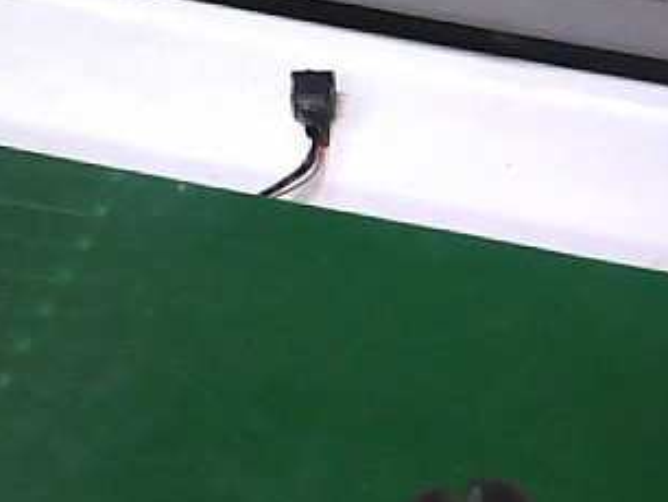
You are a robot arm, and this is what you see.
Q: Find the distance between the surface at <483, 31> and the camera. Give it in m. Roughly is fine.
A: 0.55 meters
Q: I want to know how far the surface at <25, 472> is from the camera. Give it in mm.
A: 336 millimeters
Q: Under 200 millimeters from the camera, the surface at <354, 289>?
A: nope
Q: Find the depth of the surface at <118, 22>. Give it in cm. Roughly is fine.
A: 58 centimeters
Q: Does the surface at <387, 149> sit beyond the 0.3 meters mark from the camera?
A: yep
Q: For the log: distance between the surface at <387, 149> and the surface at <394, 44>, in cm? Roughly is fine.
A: 7 centimeters
